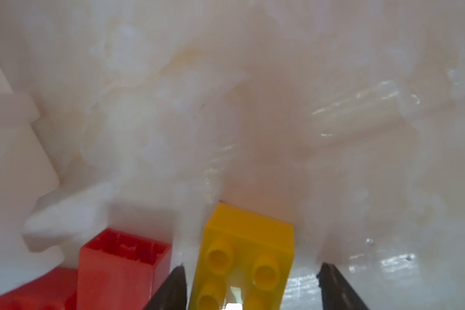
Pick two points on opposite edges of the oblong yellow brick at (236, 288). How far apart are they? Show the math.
Actual size ~ 3.1 cm
Edges: (195, 277), (281, 302)
Size in pixels = sqrt((281 - 195)**2 + (302 - 277)**2) = 90 px
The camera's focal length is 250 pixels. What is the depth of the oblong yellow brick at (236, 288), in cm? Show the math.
Distance = focal length * actual size / size in pixels = 250 * 3.1 / 90 = 8.6 cm
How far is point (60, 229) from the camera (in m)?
0.115
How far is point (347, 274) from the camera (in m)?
0.103
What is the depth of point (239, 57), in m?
0.095
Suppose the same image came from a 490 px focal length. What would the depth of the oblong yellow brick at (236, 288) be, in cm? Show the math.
Distance = focal length * actual size / size in pixels = 490 * 3.1 / 90 = 16.9 cm
